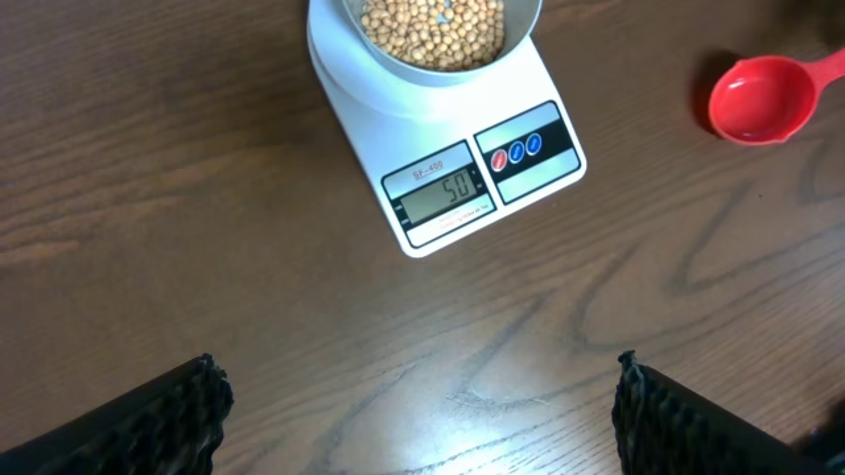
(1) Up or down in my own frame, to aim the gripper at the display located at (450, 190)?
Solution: Down.
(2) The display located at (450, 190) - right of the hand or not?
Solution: Yes.
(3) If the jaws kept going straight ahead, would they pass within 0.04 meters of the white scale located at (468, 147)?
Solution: Yes.
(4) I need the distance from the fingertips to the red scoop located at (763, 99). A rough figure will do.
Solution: Approx. 0.39 meters.
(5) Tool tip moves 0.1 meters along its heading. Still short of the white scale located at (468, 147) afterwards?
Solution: Yes.
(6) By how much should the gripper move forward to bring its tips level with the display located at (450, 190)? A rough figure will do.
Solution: Approx. 0.22 meters.
